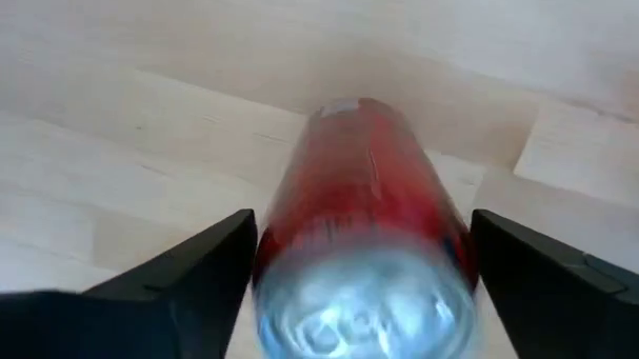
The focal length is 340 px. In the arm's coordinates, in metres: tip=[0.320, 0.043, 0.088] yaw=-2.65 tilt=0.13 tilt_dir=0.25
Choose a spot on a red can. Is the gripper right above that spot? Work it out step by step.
Red can: pixel (363, 180)
Where the gripper would land: (370, 228)
Offset right in the picture: about -0.003 m
Offset up in the picture: about 0.016 m
Picture right, in the arm's axes = (cos(yaw), sin(yaw)) = (cos(-2.65), sin(-2.65)) = (-0.882, -0.472)
Picture up, in the arm's axes = (-sin(yaw), cos(yaw)) = (0.472, -0.882)
Move = offset right * picture right + offset up * picture up = -0.003 * (-0.882, -0.472) + 0.016 * (0.472, -0.882) = (0.010, -0.013) m
Goal = tip + move = (0.320, 0.043) + (0.010, -0.013) = (0.330, 0.030) m
Length of the move = sqrt(0.010^2 + (-0.013)^2) = 0.016 m
Lined up (within 0.02 m)? 0.016 < 0.02, so yes
